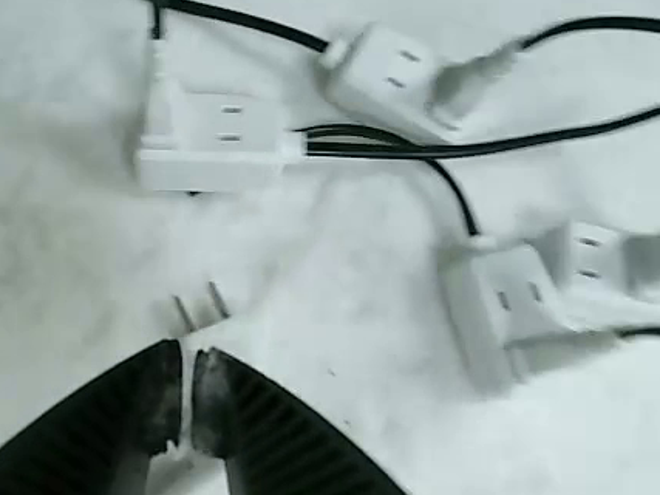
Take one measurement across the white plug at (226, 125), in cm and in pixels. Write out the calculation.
Real span ~ 5.3 cm
Endpoints: (145, 113), (300, 137)
Apparent span = sqrt((300 - 145)**2 + (137 - 113)**2) = 157 px
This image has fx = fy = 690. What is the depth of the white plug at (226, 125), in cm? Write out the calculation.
Distance = focal length * real span / apparent span = 690 * 5.3 / 157 = 23.3 cm
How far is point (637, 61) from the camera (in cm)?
28.3
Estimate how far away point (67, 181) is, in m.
0.240
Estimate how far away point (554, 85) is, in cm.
27.4
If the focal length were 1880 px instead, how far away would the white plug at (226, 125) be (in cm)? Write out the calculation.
Distance = focal length * real span / apparent span = 1880 * 5.3 / 157 = 63.5 cm
